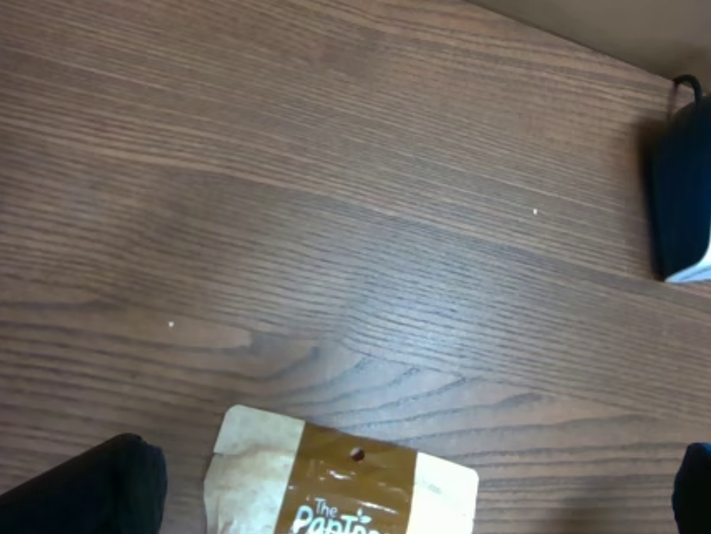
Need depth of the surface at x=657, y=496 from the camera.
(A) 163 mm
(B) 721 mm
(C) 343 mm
(C)

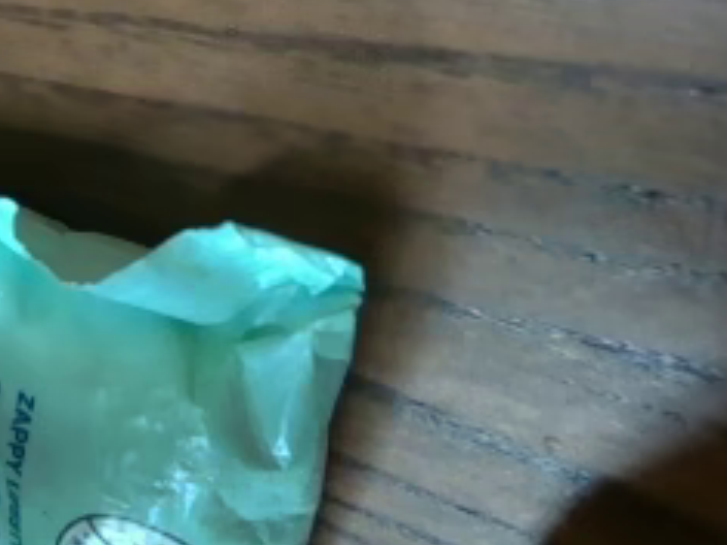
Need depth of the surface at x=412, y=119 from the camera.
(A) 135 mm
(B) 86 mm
(B)

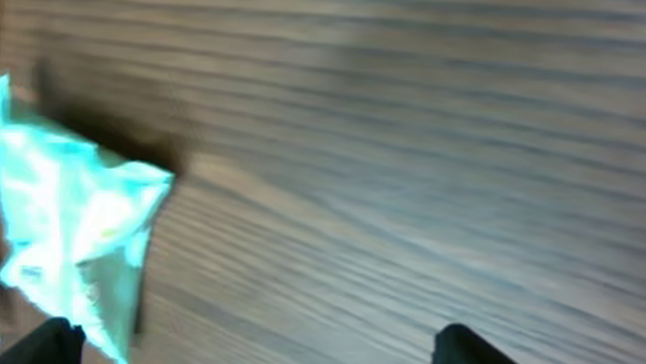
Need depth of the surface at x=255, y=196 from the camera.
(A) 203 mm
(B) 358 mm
(A)

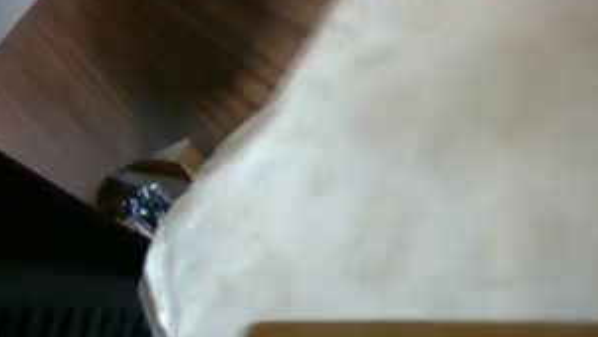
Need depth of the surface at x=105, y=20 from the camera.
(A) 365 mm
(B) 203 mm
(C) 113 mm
(B)

